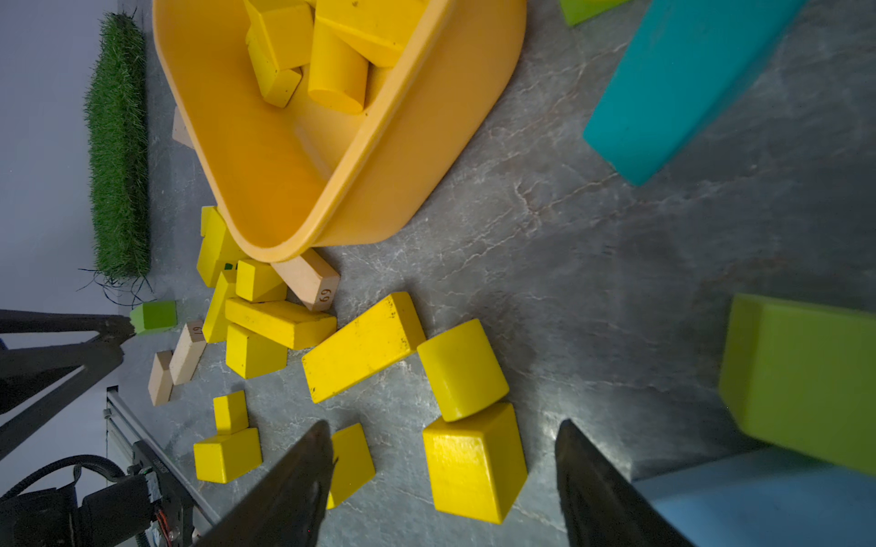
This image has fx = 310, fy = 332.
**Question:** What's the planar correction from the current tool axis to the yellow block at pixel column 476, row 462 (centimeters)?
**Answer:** 1.3 centimeters right; 2.3 centimeters down

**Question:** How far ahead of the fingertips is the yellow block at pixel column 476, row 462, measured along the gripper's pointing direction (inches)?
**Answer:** ~0.3 inches

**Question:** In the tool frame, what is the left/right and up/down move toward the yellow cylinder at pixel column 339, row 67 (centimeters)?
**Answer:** 5.4 centimeters left; 10.3 centimeters up

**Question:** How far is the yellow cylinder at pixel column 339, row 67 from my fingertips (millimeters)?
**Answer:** ~169 millimeters

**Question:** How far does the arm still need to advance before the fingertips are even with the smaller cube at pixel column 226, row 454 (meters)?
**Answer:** ~0.089 meters

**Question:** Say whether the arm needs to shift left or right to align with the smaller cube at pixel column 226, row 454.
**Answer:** left

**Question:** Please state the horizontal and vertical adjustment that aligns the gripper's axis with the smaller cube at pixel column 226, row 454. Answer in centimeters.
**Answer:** 16.8 centimeters left; 14.3 centimeters down

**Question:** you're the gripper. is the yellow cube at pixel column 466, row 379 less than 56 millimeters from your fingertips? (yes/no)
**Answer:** yes

